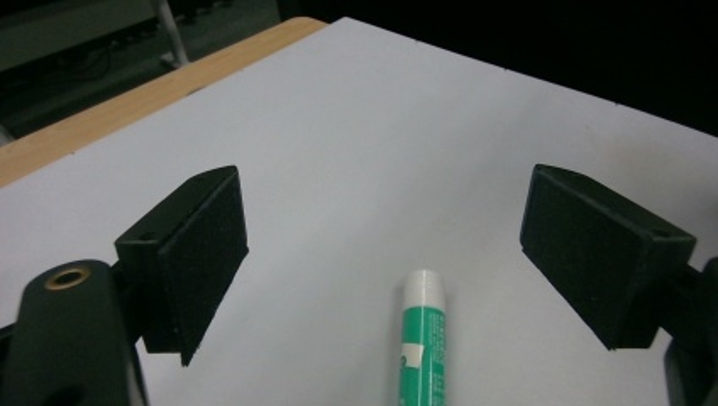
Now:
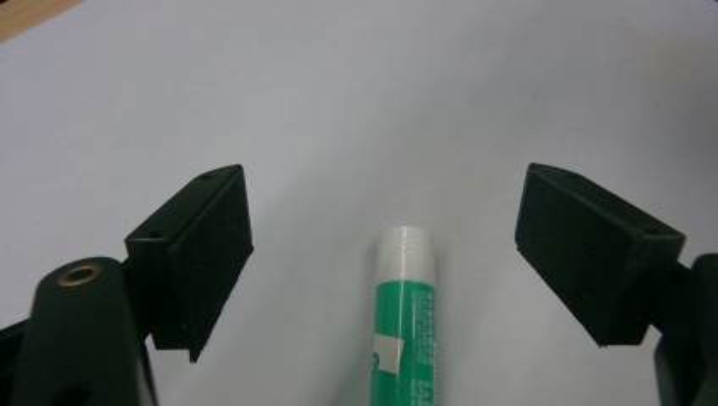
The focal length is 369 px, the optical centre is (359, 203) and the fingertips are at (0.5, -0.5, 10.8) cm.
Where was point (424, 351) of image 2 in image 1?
[438, 354]
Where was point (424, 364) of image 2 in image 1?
[438, 363]
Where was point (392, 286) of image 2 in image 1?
[415, 310]
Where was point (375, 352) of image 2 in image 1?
[403, 355]
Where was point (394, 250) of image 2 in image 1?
[416, 286]
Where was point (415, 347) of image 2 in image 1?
[432, 351]
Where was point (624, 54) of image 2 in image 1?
[588, 154]
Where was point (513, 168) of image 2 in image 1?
[506, 234]
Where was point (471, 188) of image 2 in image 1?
[473, 247]
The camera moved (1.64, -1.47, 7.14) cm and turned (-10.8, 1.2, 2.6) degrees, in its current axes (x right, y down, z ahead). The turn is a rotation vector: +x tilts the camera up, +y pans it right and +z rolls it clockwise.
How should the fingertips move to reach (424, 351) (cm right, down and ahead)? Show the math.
In image 1: (438, 354)
Lens distortion: small
With the camera's turn undone = (438, 354) rotated by (10.8, -1.2, -2.6) degrees = (431, 274)
Parallax in y = 274 − 351 = -77 px
Pixels from centre = 274 − 203 = 71 px
Depth = (focal length × move down − pixels from centre × move ahead) / parallax = (369 × (-1.47) − 71 × 7.14) / (-77) = (-542.43 − 506.94) / (-77) = -1049.37 / (-77) = 13.6 cm
Right of the camera = (x − centre x) × depth / focal length = (424 − 359) × 13.6 / 369 = 2.4 cm
Down from the camera = (y − centre y) × depth / focal length = (351 − 203) × 13.6 / 369 = 5.5 cm
Offset = (right, down, depth) − fingertips = (2.4, 5.5, 13.6) − (0.5, -0.5, 10.8) = (1.9, 6.0, 2.8) cm
Would the fingertips close on that exact spot? no
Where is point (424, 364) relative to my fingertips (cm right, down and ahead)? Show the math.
In image 1: (438, 363)
Lens distortion: small
With the camera's turn undone = (438, 363) rotated by (10.8, -1.2, -2.6) degrees = (431, 282)
Parallax in y = 282 − 364 = -82 px
Pixels from centre = 282 − 203 = 79 px
Depth = (focal length × move down − pixels from centre × move ahead) / parallax = (369 × (-1.47) − 79 × 7.14) / (-82) = (-542.43 − 564.06) / (-82) = -1106.49 / (-82) = 13.5 cm
Right of the camera = (x − centre x) × depth / focal length = (424 − 359) × 13.5 / 369 = 2.4 cm
Down from the camera = (y − centre y) × depth / focal length = (364 − 203) × 13.5 / 369 = 5.9 cm
Offset = (right, down, depth) − fingertips = (2.4, 5.9, 13.5) − (0.5, -0.5, 10.8) = (1.9, 6.4, 2.7) cm
Would the fingertips close on that exact spot? no
